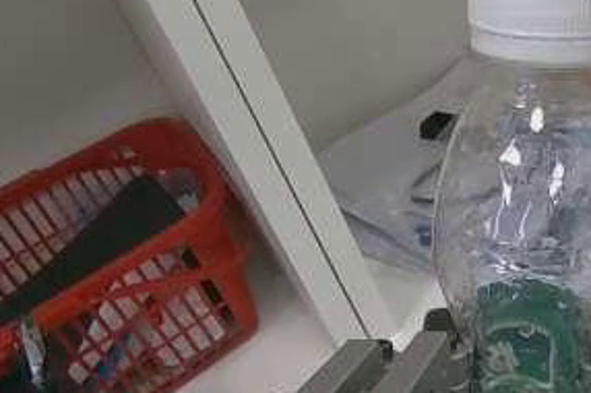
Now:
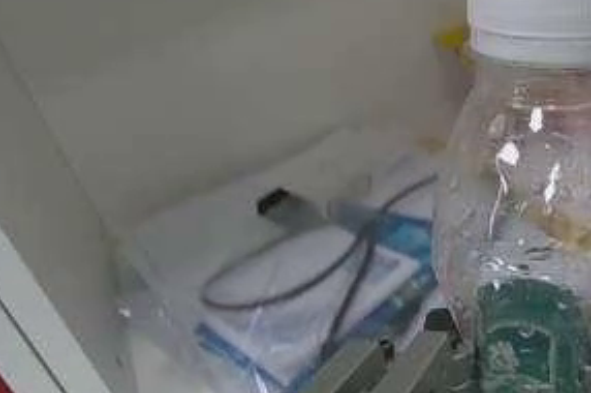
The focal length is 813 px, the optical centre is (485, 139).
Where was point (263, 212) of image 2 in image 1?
[429, 134]
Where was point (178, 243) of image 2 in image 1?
[355, 170]
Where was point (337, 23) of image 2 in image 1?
out of view
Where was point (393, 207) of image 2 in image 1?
hidden
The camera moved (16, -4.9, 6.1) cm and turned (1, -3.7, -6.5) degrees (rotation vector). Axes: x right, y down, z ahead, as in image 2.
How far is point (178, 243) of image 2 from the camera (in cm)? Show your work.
Same point in image 1: (355, 170)
Lens distortion: small
With the camera's turn undone = (355, 170) rotated by (-1, 3.7, 6.5) degrees = (405, 172)
Disparity in x = 405 - 178 = 227 px
Pixels from centre = 405 - 485 = -80 px
Depth = (focal length * move right - pixels from centre * move ahead) / disparity = (813 * 16 - (-80) * 6.1) / 227 = (13008 - (-488)) / 227 = 13496 / 227 = 59.5 cm
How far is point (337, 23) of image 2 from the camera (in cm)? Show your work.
Same point in image 1: out of view, so can't triangulate
Depth ≈ 67.2 cm
